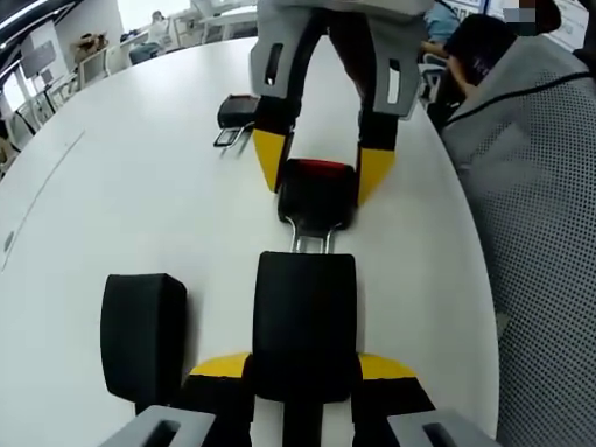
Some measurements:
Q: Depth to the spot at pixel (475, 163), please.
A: about 7.8 in
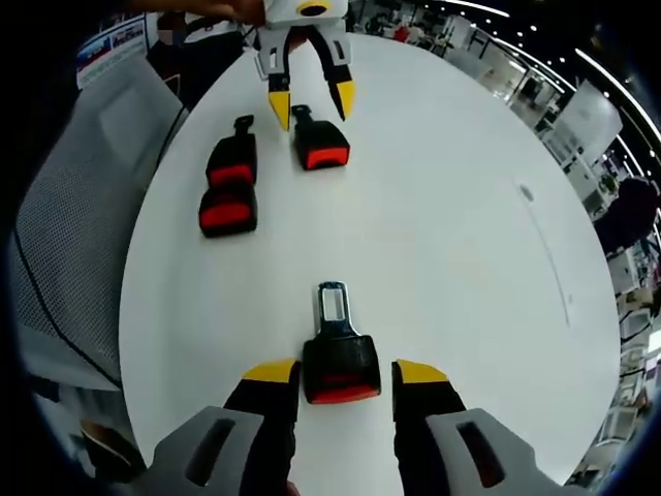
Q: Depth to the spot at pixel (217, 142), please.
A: about 9.4 in
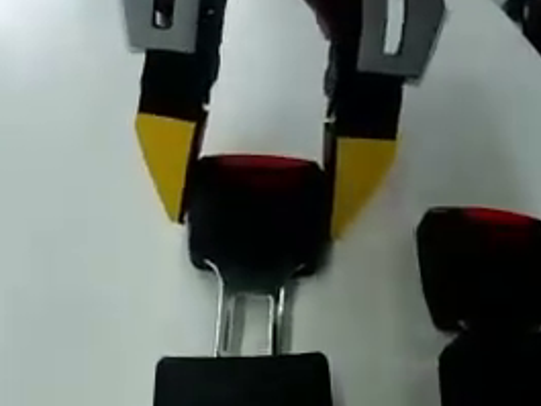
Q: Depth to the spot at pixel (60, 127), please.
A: about 9.4 in
